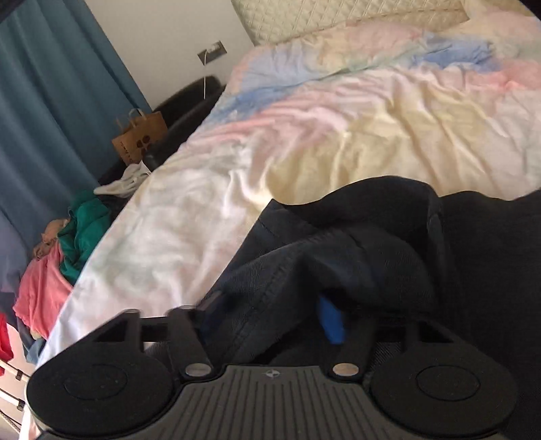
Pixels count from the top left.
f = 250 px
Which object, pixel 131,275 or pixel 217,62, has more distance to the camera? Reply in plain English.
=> Pixel 217,62 is more distant.
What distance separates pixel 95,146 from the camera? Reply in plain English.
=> The camera is 112.6cm from pixel 95,146.
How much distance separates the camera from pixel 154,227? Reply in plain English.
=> Looks like 29.3cm.
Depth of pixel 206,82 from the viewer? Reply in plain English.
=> The camera is 113.2cm from pixel 206,82.
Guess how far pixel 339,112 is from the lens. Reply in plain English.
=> The depth is 30.8cm.
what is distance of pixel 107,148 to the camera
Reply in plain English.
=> 119.6cm or so.
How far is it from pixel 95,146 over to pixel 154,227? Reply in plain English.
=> About 132.3cm, straight-line.
